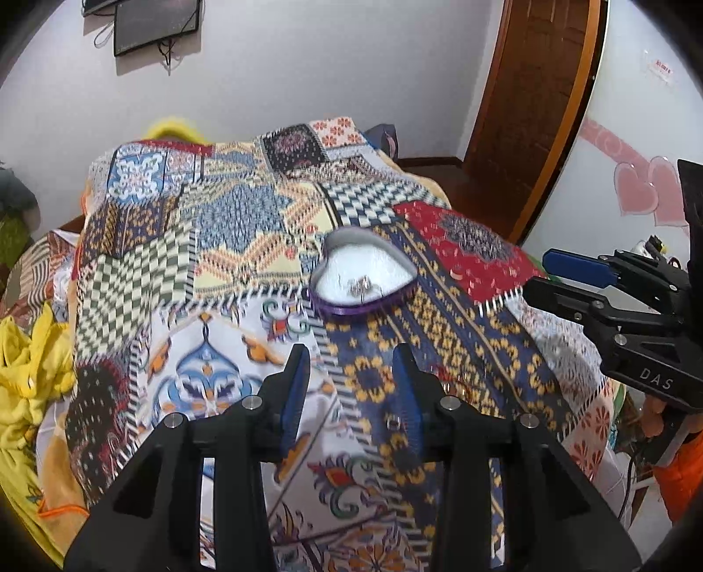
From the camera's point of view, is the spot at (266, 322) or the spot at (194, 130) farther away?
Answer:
The spot at (194, 130).
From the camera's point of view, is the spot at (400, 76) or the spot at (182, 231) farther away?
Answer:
The spot at (400, 76).
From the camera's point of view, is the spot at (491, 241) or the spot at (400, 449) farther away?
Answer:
The spot at (491, 241).
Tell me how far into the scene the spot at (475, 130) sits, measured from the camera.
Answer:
169.6 cm.
